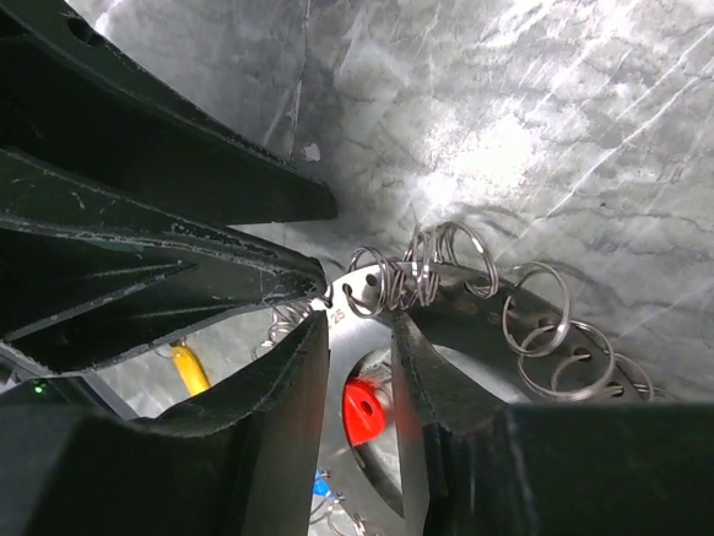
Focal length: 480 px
- Please report the distance between the lens and the spot at pixel (x=126, y=245). In inches, please. Digits only.
= 4.6
- How far off is the spot at pixel (x=312, y=65) from the spot at pixel (x=234, y=153) in inches? Digits only.
= 1.4
- Find the real distance, not the image one, between the spot at pixel (x=1, y=20) and the spot at pixel (x=291, y=451). In inches, please. Digits only.
= 4.6
- Is the spot at pixel (x=234, y=153) further back in the scene than the spot at pixel (x=75, y=458)?
= yes
- From this vantage point, how far off is the spot at pixel (x=1, y=20) in inches? Digits only.
= 4.4
